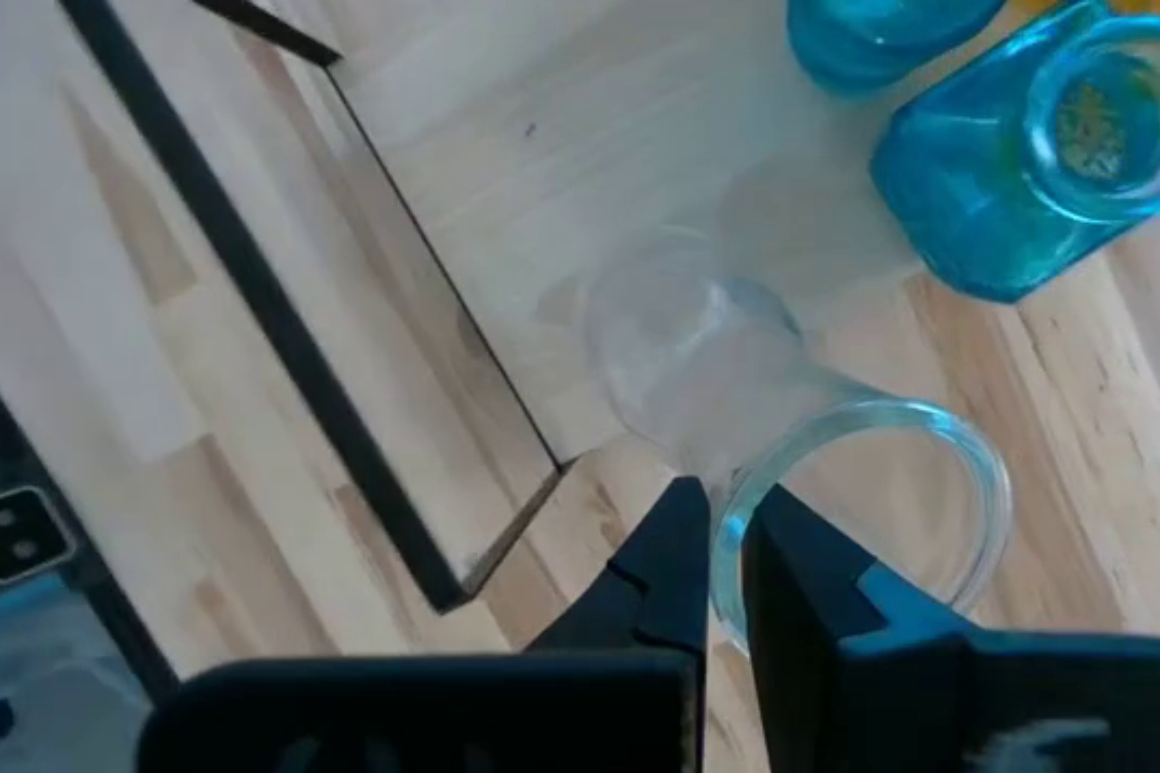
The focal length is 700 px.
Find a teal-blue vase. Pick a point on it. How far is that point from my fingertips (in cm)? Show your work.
Where the fingertips would meet: at (722, 508), depth: about 10.9 cm
Teal-blue vase: at (1061, 141), depth: about 16.5 cm
Ahead = object depth - fingertip depth = 16.5 - 10.9 = 5.6 cm
Right of the fingertips: about 8.6 cm
Down from the fingertips: about -7.7 cm
Distance = sqrt(ahead^2 + right^2 + down^2) = sqrt(5.6^2 + 8.6^2 + (-7.7)^2) = 12.8 cm
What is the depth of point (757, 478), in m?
0.097
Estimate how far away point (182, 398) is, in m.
0.369
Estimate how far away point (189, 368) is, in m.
0.367
